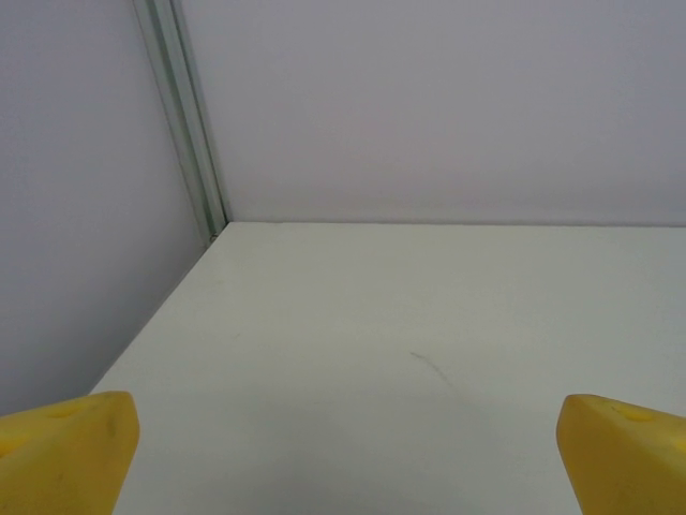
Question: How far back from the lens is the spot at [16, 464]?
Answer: 64 millimeters

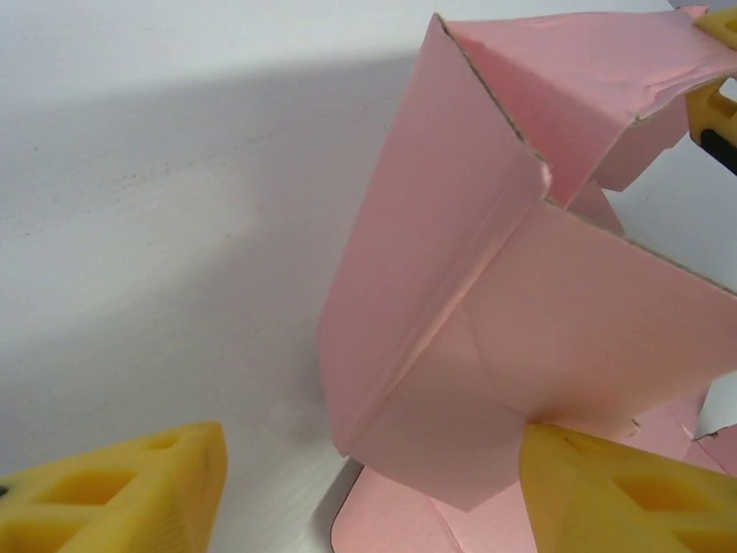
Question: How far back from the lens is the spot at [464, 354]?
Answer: 80 millimeters

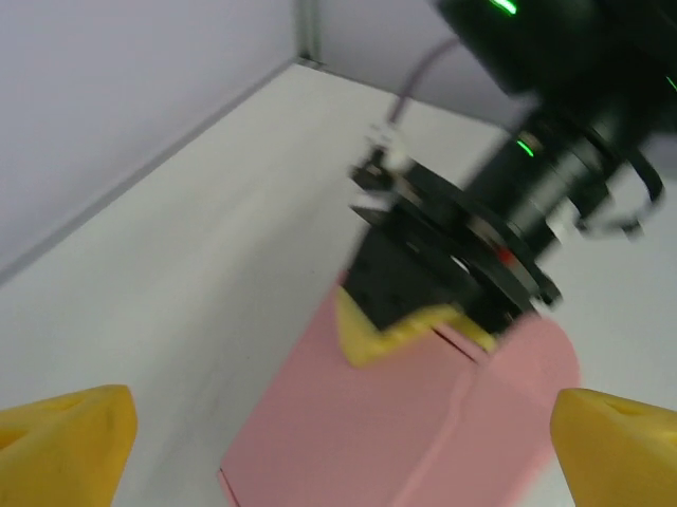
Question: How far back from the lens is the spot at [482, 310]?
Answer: 185 millimeters

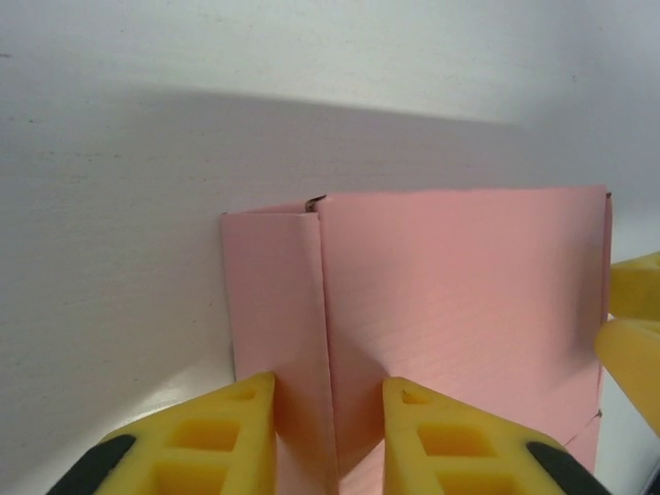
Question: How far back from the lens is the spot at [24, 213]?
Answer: 81 millimeters

